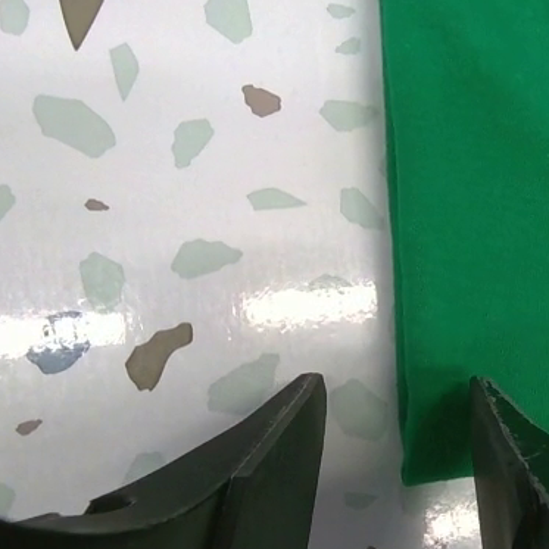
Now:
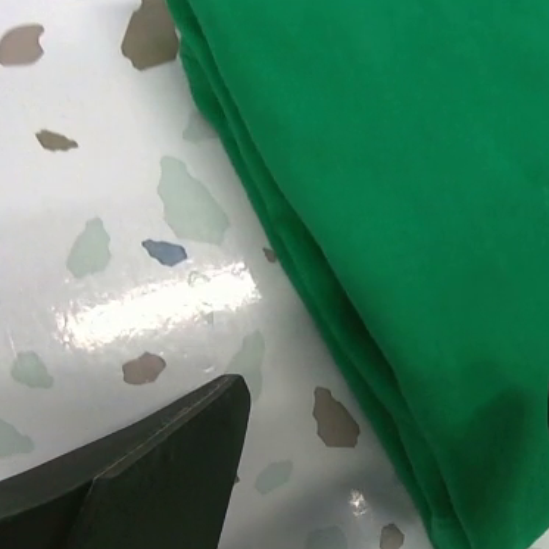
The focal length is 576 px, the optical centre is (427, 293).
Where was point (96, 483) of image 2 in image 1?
on the gripper
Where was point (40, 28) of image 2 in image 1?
out of view
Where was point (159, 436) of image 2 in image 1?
on the gripper
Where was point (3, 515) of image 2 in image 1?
on the gripper
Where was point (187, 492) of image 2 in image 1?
on the gripper
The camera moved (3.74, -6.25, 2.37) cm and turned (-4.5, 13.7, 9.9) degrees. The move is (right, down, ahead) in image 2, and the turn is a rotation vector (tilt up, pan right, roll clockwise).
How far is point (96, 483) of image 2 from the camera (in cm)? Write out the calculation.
Same point in image 1: it moves with the camera, so can't triangulate
Depth: about 8.0 cm
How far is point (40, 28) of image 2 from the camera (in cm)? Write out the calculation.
Same point in image 1: out of view, so can't triangulate
Depth: about 14.7 cm
